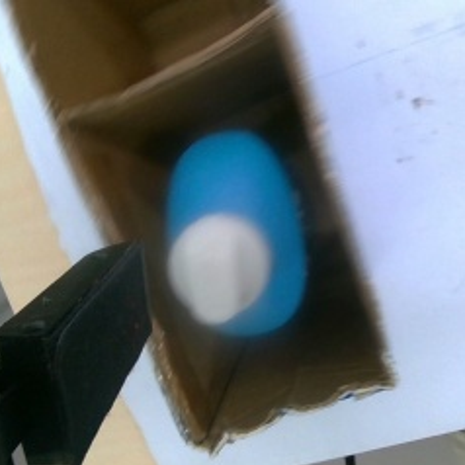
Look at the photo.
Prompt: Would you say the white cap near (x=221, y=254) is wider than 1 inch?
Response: yes

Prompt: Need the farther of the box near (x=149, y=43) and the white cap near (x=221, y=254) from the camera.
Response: It would be the box.

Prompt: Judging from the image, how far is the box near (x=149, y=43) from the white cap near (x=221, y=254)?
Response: Just about 23.9 centimeters.

